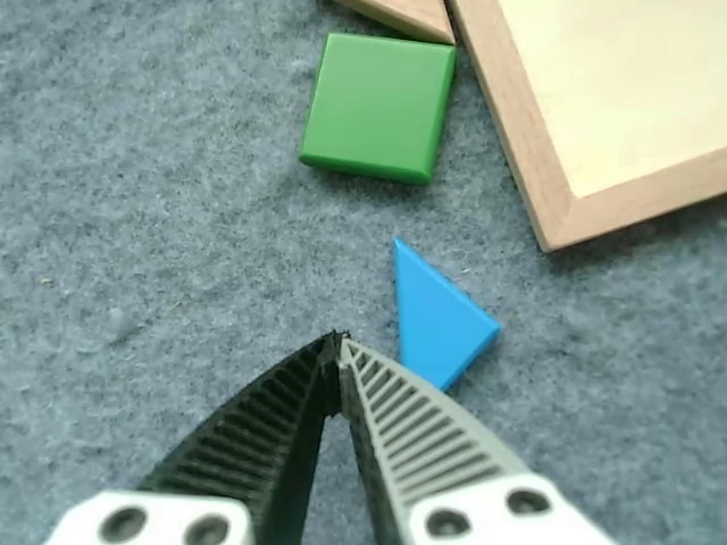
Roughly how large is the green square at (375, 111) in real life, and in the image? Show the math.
True size ≈ 3.5 cm
Edges: (364, 174), (390, 39)
Size in pixels = √((390 - 364)² + (174 - 39)²) = 137 px
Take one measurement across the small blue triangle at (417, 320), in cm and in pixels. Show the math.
True size ≈ 1.9 cm
Edges: (400, 341), (449, 283)
Size in pixels = √((449 - 400)² + (341 - 283)²) = 76 px
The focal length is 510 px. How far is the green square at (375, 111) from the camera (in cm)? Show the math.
Depth = focal length · true size / size in pixels = 510 · 3.5 / 137 = 13.0 cm
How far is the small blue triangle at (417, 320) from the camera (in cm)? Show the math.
Depth = focal length · true size / size in pixels = 510 · 1.9 / 76 = 12.8 cm
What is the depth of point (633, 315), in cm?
12.7
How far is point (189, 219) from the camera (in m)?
0.149
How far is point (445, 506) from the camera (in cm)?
7.0
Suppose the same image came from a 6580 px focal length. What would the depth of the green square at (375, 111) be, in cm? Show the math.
Depth = focal length · true size / size in pixels = 6580 · 3.5 / 137 = 168.1 cm
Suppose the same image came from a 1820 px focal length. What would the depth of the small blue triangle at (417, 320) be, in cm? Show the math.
Depth = focal length · true size / size in pixels = 1820 · 1.9 / 76 = 45.5 cm
